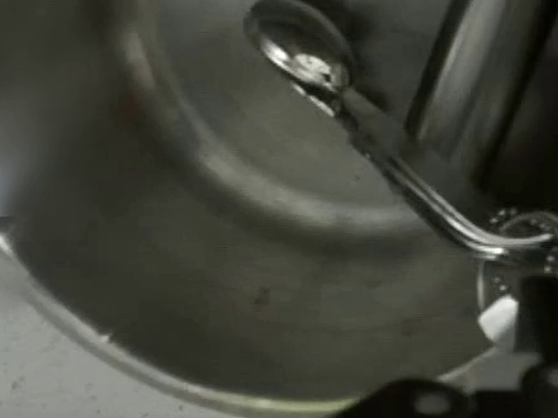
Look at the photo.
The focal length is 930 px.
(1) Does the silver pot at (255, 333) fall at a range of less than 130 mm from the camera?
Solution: No.
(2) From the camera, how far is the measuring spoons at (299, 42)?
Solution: About 279 mm.
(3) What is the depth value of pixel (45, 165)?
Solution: About 277 mm.
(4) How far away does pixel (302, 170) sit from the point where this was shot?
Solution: About 318 mm.
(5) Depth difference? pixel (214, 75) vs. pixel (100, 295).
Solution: About 49 mm.
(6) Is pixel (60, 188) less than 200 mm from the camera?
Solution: No.
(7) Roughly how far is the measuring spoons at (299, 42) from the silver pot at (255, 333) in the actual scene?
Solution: About 88 mm.
